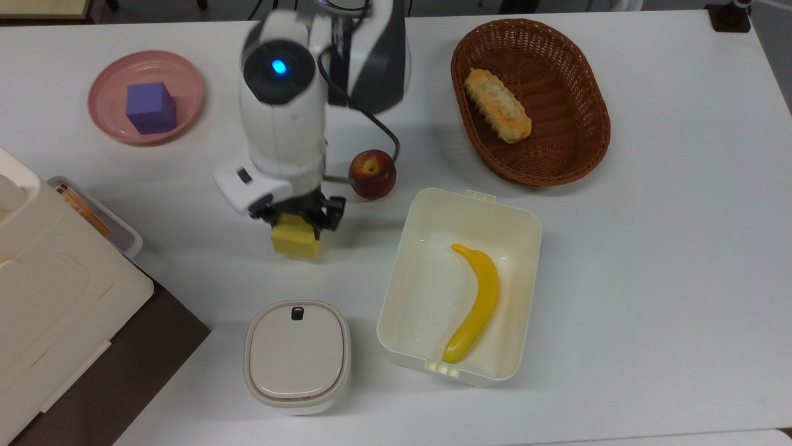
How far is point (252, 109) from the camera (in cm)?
53.0
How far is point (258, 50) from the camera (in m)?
0.527
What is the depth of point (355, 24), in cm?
60.1
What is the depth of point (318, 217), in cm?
78.3
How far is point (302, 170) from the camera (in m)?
0.614
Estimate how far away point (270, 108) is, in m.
0.522
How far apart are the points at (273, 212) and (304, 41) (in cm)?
26.9
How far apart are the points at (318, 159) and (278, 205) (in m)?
0.108
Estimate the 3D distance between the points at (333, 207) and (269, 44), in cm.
26.8
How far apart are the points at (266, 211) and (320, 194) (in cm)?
11.1
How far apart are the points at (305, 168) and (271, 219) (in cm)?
19.6
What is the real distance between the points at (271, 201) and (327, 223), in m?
0.159
